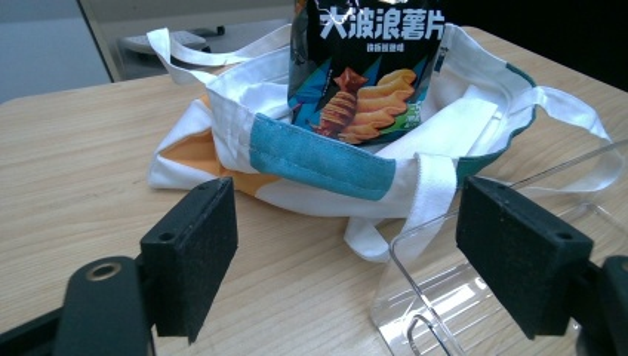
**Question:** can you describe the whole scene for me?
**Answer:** a light wood-grain table holds a white fabric bag with teal, green and orange patches, and a dark snack packet with chinese writing stands in its opening. a clear plastic tray sits at the lower right, and two black gripper fingers reach in from the bottom of the frame. behind the table there's a grey area on the left and a dark one on the right.

**Question:** Could you estimate how far the spot at column 156, row 31 is from the camera?
**Answer:** 0.336m

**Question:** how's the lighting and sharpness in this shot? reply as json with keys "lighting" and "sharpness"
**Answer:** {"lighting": "fairly even indoor light, with a dark area at the top right", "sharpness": "slightly soft but clear enough to make out the objects"}

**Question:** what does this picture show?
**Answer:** a gripper's two black fingers over a wooden table, with a dark bag of chips in a white cloth tote and a clear plastic tray nearby.

**Question:** distance from camera to the dark blue crisp bag @ column 371, row 66?
**Answer:** 0.266m

**Question:** The spot at column 42, row 49 is further than the spot at column 331, row 168 by how much?
**Answer:** 0.910m

